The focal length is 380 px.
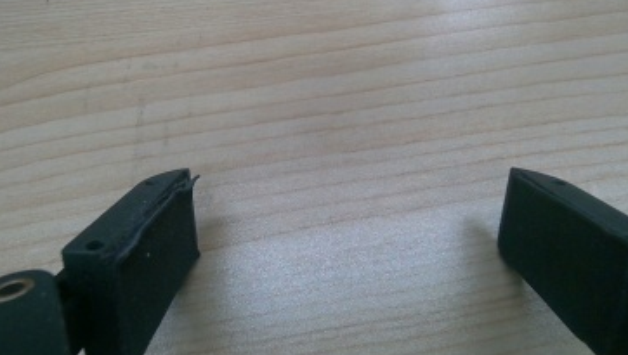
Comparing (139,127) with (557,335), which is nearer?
(557,335)

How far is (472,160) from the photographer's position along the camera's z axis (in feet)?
0.395

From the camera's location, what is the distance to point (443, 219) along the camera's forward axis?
0.112 m

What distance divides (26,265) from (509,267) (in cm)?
13.7

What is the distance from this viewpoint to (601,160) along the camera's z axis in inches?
4.73

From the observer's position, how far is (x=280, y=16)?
14.6 centimetres

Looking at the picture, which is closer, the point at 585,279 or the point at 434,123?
the point at 585,279

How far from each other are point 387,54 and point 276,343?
104 millimetres

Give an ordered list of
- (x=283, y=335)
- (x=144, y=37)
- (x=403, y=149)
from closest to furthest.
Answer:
(x=283, y=335) → (x=403, y=149) → (x=144, y=37)

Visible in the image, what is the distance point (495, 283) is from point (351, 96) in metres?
0.073

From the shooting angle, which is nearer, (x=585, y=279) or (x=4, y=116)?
(x=585, y=279)

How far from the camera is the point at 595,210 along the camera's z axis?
65 mm

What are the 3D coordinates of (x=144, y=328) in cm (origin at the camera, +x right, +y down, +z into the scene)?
(-3.2, 2.8, 7.0)

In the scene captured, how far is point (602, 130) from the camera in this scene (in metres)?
0.124

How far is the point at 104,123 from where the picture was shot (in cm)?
12.5

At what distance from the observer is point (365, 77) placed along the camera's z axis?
13.4 cm

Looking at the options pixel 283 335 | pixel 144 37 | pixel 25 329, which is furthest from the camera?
pixel 144 37

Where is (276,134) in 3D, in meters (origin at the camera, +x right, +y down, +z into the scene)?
(-0.012, -0.014, 0.124)

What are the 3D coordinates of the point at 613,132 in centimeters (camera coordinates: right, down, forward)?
(9.8, -1.5, 12.4)

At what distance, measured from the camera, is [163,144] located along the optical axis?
0.122m

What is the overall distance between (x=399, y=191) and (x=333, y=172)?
0.069 feet

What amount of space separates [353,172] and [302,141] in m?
0.019

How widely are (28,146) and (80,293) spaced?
3.46 inches
